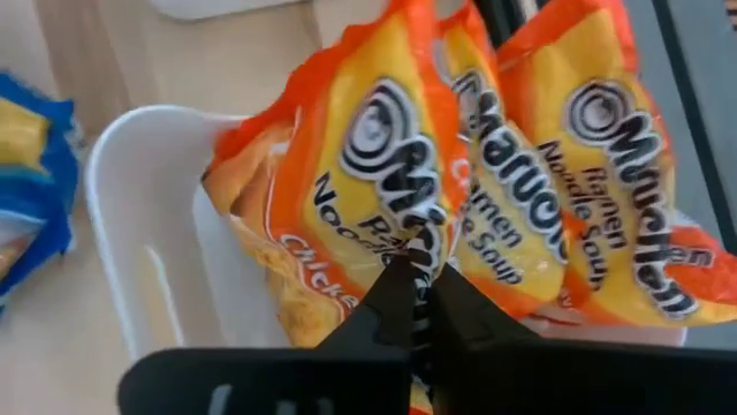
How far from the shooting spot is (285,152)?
0.377 ft

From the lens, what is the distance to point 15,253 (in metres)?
0.142

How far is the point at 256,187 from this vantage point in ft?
0.401

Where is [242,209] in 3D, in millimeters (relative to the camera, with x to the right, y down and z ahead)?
(-44, 0, 127)

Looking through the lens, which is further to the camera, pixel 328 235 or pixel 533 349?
pixel 328 235

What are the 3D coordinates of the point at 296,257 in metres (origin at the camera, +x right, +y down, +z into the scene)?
(-0.024, 0.015, 0.122)

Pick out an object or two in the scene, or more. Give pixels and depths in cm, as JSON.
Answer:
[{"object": "orange Maruchan packet", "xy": [344, 197], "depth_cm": 10.0}]

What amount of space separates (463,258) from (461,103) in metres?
0.058

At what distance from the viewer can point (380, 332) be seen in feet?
0.210

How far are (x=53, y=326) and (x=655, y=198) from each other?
25.5cm

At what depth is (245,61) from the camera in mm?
197

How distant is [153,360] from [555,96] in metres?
0.149

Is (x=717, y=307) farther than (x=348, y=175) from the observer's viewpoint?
Yes

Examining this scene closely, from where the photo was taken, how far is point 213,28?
0.194 metres

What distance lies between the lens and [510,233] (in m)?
0.136

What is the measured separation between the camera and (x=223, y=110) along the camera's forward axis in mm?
193

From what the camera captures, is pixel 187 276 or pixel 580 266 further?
pixel 187 276

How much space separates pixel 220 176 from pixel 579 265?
141 millimetres
